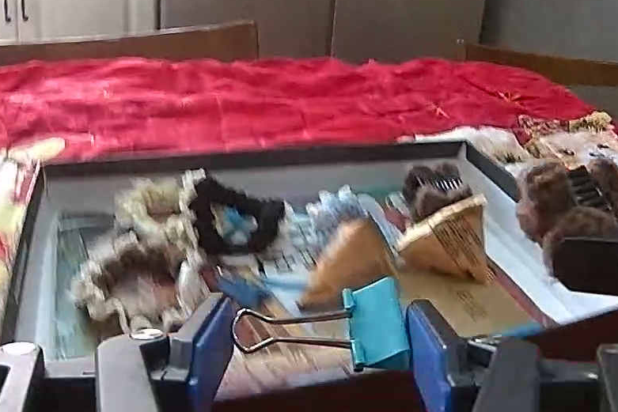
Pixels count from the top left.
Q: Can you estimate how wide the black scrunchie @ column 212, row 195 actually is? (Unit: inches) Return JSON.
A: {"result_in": 2.0}
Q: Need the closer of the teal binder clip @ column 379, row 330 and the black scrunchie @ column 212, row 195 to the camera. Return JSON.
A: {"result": "teal binder clip"}
